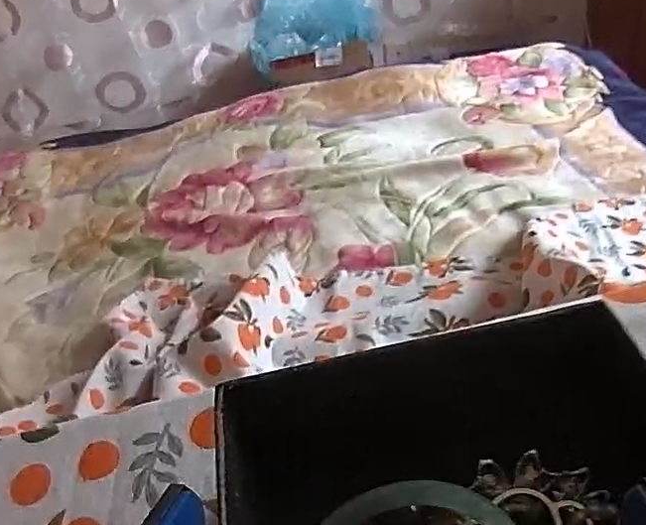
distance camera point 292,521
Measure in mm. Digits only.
186

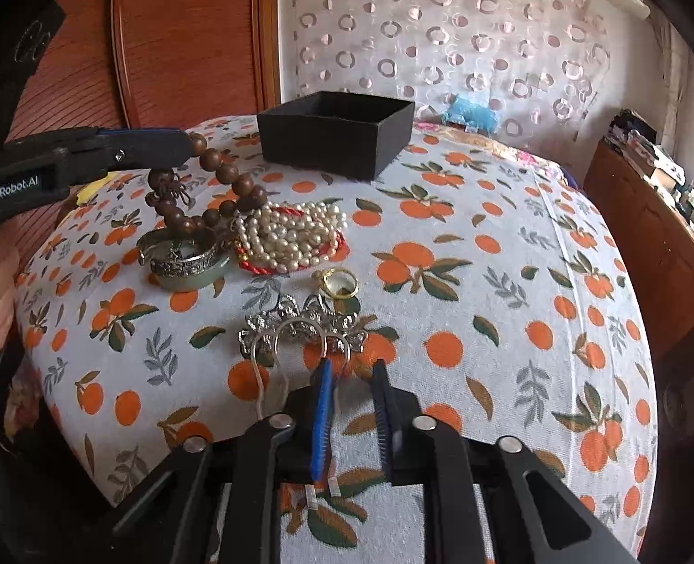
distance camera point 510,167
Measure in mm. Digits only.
297

